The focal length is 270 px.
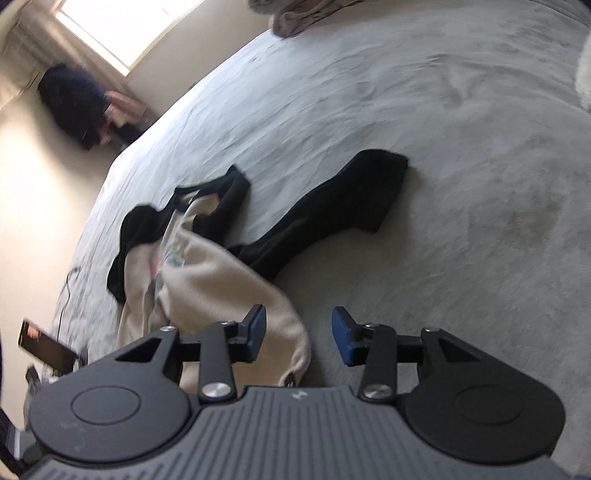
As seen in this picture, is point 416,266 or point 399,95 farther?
point 399,95

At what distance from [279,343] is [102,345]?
46.1cm

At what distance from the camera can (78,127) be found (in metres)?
1.62

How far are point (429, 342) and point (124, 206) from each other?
0.92 metres

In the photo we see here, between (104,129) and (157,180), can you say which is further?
(104,129)

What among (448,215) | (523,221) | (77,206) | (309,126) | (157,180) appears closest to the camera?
(523,221)

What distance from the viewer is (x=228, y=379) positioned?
0.198 feet

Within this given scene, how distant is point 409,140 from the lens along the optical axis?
236mm

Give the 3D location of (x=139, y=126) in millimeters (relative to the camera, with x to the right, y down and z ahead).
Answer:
(-1526, -1137, 2120)

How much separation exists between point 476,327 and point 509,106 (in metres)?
0.21

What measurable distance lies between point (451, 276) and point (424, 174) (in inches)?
3.76

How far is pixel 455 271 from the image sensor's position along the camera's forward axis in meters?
0.16

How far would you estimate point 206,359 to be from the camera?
0.07 m

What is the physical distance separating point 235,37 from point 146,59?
841 mm

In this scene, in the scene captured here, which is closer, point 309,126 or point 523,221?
point 523,221

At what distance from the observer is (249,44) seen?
3.500ft

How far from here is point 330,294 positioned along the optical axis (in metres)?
0.21

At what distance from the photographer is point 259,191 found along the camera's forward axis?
334mm

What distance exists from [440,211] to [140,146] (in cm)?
148.0

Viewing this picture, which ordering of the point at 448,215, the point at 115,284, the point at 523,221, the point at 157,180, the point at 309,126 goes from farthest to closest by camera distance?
the point at 157,180, the point at 115,284, the point at 309,126, the point at 448,215, the point at 523,221

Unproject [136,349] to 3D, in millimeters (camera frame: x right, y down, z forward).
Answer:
(-52, 33, 71)

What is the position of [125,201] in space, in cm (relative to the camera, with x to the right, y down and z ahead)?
(-58.4, -14.8, 77.8)

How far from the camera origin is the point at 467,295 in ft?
0.49
